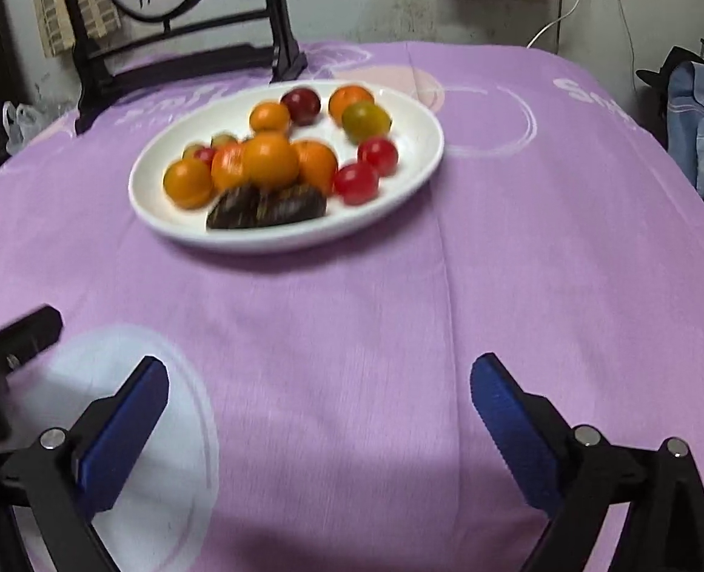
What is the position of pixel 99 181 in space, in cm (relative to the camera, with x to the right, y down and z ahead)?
(-26.1, -10.5, 31.2)

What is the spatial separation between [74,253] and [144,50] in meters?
1.12

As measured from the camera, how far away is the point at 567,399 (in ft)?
0.50

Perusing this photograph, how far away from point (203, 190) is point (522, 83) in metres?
0.38

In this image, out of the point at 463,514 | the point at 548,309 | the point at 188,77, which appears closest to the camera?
the point at 463,514

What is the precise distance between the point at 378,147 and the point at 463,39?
920 millimetres

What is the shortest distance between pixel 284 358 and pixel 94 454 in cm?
12.7

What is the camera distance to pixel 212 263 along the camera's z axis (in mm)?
231

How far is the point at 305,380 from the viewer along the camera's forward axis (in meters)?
0.18

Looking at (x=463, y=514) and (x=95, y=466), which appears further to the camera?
(x=463, y=514)

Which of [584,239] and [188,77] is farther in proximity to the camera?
[188,77]

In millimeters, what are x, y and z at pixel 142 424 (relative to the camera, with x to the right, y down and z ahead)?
(-57, 40, 87)

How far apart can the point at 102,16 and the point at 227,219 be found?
3.855ft

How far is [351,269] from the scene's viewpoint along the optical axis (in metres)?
0.22

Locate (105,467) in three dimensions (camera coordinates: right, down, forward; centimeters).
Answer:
(-5.4, 4.3, 6.4)

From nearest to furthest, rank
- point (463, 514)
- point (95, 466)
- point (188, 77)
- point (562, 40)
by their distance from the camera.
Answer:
point (95, 466) < point (463, 514) < point (188, 77) < point (562, 40)

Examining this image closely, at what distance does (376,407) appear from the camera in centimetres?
16.6

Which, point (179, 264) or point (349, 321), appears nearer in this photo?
point (349, 321)

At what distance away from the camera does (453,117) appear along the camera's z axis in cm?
32.3

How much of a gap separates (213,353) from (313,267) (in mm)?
78

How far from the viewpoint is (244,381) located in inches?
6.99

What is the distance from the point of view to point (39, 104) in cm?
103.1

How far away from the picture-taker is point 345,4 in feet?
2.72
